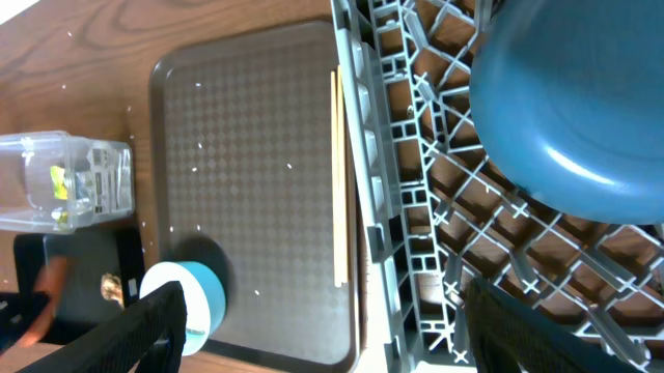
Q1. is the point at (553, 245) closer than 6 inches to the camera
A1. no

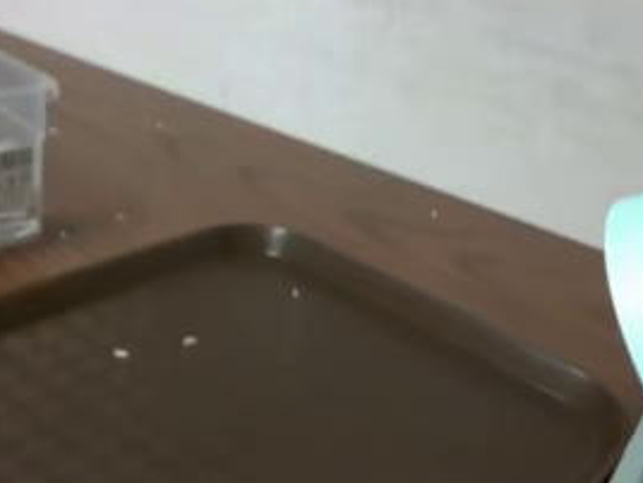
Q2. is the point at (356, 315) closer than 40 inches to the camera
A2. yes

